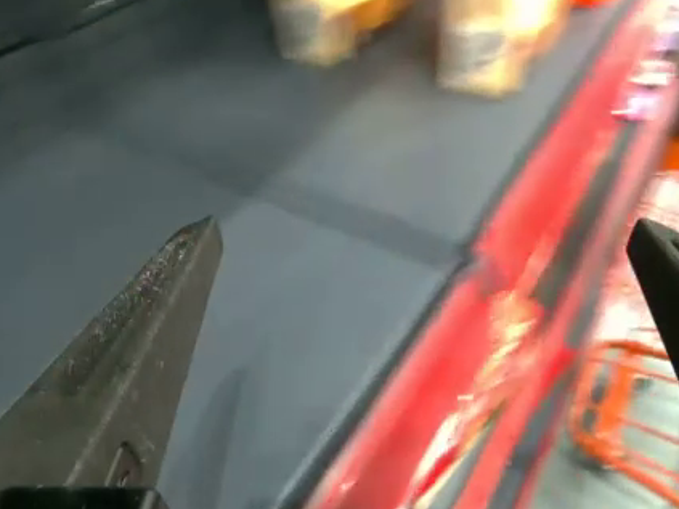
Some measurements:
What distance is pixel 312,4 from the camera at (inches)? A rough figure will do. Return JSON.
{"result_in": 14}
Say whether pixel 622,394 sits closer to the lens than pixel 119,321 does. Return JSON.
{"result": false}
I'd like to know which is nearer the camera: pixel 185,286 or pixel 654,474. Return JSON.
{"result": "pixel 185,286"}
Is pixel 106,460 further back in the scene than pixel 631,450? Return JSON.
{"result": false}
